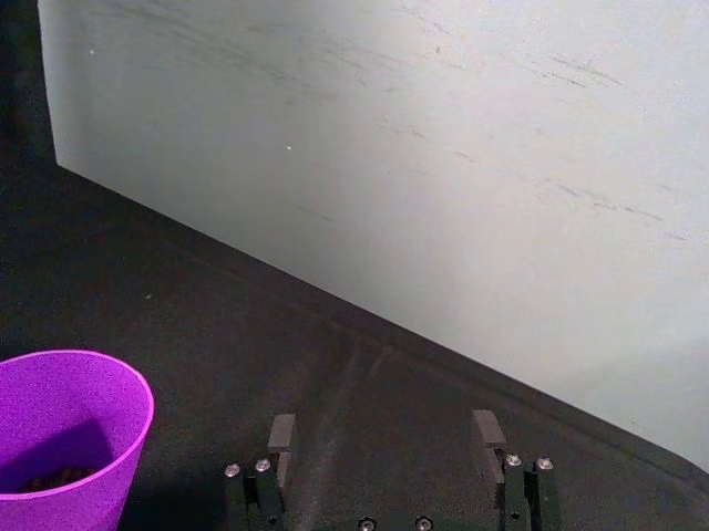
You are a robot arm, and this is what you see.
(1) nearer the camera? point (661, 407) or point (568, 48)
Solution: Point (568, 48) is closest.
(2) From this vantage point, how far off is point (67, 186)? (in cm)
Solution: Estimated at 45.1 centimeters.
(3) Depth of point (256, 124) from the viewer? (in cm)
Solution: Point (256, 124) sits about 71.2 centimeters away.
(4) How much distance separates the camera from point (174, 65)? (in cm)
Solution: Point (174, 65) sits about 72.2 centimeters away.
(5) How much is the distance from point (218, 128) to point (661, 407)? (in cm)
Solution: 83.9 centimeters
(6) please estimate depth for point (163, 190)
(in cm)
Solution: About 82.2 centimeters from the camera.
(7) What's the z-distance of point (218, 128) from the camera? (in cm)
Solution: Approximately 73.7 centimeters.
